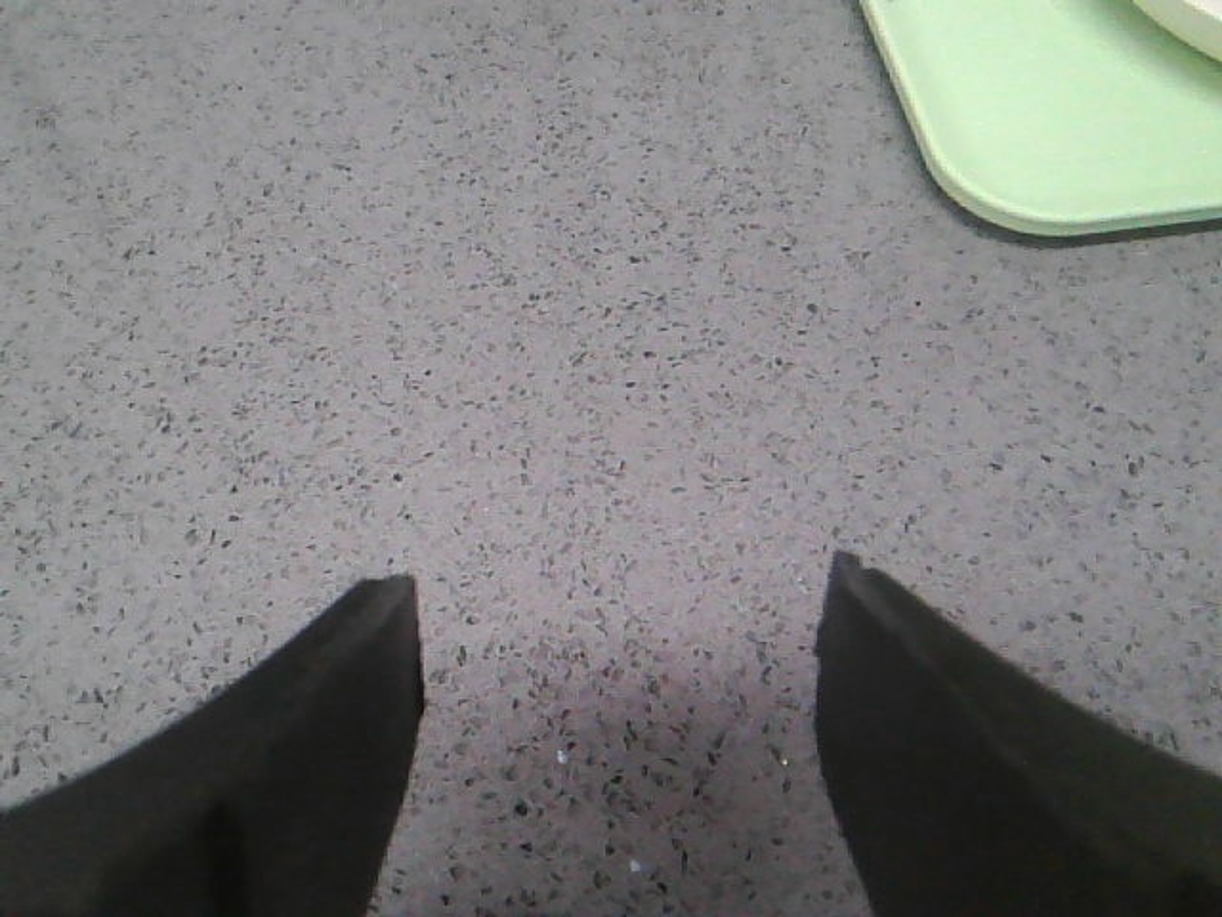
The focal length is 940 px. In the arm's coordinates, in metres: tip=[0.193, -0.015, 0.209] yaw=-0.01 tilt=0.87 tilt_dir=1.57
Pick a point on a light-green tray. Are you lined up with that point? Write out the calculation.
Light-green tray: at (1062, 115)
Where the gripper would land, going straight down: (599, 799)
Gap right in the picture ≈ 0.142 m
Gap up in the picture ≈ 0.205 m
Picture right, in the arm's axes = (cos(yaw), sin(yaw)) = (cos(-0.01), sin(-0.01)) = (1.000, -0.010)
Picture up, in the arm's axes = (-sin(yaw), cos(yaw)) = (0.010, 1.000)
Move = gap right × picture right + gap up × picture up = 0.142 × (1.000, -0.010) + 0.205 × (0.010, 1.000) = (0.144, 0.204) m
New position = tip + move = (0.193, -0.015) + (0.144, 0.204) = (0.337, 0.189) m
Distance to move = √(0.144² + 0.204²) = 0.250 m
Lined up (within 0.02 m)? 0.250 ≥ 0.02, so no
